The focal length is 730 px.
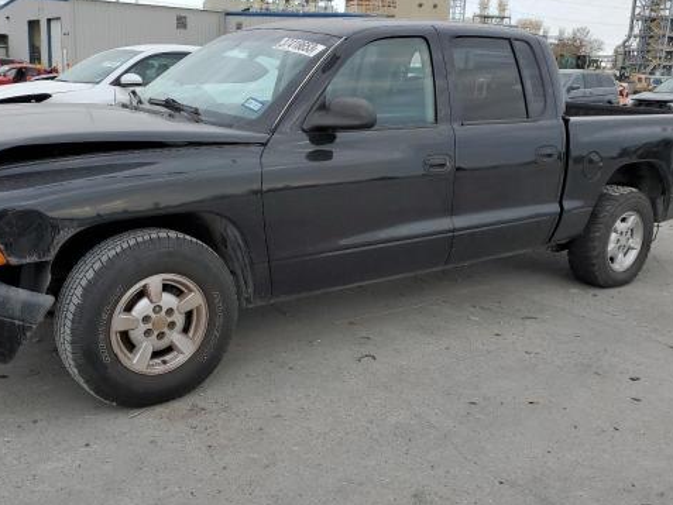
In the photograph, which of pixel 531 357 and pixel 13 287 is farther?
pixel 531 357

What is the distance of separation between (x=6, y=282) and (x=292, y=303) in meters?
2.14

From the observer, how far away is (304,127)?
3546 mm

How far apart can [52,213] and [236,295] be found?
968mm

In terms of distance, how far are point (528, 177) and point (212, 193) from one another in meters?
2.17

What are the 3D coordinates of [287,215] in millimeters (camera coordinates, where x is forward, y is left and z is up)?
(3528, 241, 183)

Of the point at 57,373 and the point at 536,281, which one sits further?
the point at 536,281

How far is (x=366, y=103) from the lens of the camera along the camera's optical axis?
11.5 ft

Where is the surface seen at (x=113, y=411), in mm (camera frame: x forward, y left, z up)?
(3250, 1009, -719)

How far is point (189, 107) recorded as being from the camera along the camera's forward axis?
3.86 metres

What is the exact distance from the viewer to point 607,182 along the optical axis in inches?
208

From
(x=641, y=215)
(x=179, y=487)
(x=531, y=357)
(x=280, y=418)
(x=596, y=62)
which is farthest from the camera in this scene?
(x=596, y=62)

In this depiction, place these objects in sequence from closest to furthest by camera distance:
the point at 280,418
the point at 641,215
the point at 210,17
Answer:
the point at 280,418 < the point at 641,215 < the point at 210,17

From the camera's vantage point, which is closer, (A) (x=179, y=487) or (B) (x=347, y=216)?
(A) (x=179, y=487)

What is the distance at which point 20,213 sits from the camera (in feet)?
9.18

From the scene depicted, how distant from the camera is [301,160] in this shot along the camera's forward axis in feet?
11.6

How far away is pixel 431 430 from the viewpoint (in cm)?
325

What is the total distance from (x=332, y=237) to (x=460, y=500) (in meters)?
1.47

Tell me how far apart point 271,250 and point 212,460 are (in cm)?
106

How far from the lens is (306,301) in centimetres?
484

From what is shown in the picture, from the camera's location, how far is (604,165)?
5.00 meters

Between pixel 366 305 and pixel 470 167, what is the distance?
3.86 ft

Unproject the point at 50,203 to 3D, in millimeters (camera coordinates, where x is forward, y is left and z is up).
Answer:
(2853, 1150, 195)
